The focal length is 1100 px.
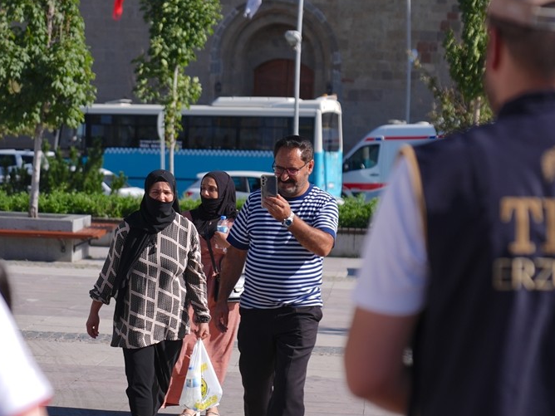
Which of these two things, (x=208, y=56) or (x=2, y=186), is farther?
(x=208, y=56)

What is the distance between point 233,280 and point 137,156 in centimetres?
2433

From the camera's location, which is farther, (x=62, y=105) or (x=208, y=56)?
(x=208, y=56)

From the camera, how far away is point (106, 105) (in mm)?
30939

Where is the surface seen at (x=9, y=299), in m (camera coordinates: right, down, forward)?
(-0.85, 0.29, 3.45)

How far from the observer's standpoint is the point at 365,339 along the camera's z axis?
85.4 inches

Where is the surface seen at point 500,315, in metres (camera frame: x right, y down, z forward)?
(0.42, 0.20, 2.09)

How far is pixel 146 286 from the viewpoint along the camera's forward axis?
22.3 ft

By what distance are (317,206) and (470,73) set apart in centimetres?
1824

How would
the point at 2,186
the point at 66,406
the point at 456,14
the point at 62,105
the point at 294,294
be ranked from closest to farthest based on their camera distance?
the point at 294,294 < the point at 66,406 < the point at 62,105 < the point at 2,186 < the point at 456,14

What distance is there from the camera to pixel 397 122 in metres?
32.5

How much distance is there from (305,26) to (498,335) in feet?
115

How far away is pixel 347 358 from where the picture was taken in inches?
87.1

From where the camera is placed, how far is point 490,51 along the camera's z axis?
2.31 m

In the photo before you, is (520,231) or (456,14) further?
(456,14)

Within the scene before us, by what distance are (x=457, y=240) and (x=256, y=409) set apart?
4.45 meters

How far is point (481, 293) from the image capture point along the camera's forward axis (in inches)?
82.4

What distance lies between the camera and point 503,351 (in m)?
2.09

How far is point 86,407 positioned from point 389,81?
2899 cm

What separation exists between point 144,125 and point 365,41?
29.6 feet

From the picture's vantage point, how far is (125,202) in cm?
2002

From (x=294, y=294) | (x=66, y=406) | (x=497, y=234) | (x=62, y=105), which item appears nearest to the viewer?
(x=497, y=234)

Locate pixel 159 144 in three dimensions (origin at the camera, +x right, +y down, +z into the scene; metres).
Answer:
(-3.29, -1.78, 30.45)
